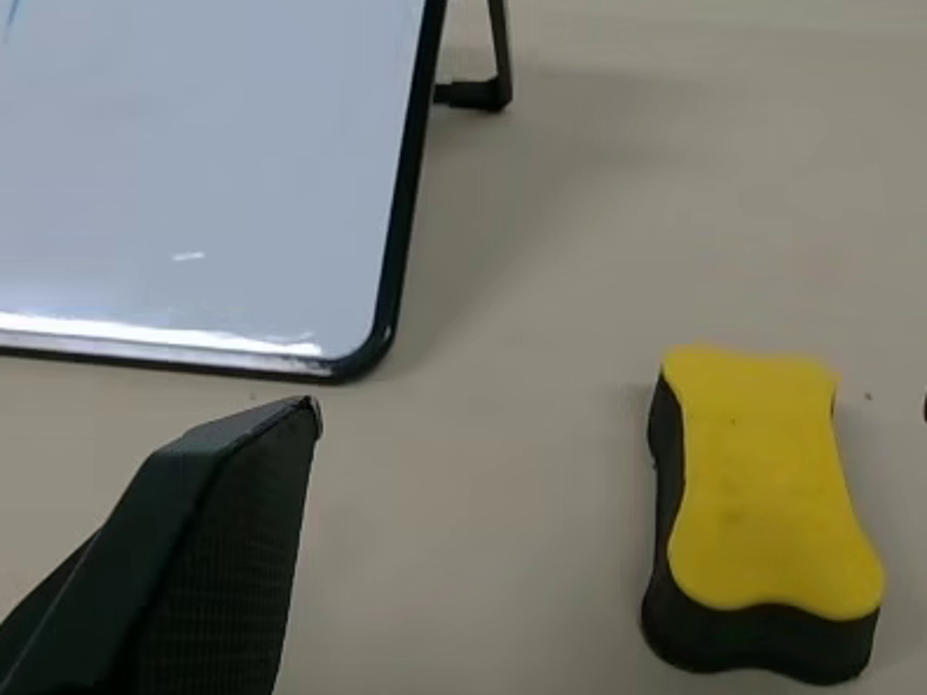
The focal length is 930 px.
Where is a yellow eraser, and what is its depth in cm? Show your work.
Location: (768, 579)
Edge pixels: (657, 510), (856, 518)
Size in pixels = √((856 − 657)² + (518 − 510)²) = 199 px
True size ≈ 3.7 cm
Depth = focal length × true size ÷ size in pixels = 930 × 3.7 ÷ 199 = 17.3 cm
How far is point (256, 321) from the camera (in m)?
0.22
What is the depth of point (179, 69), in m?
0.24
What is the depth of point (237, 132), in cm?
23.8
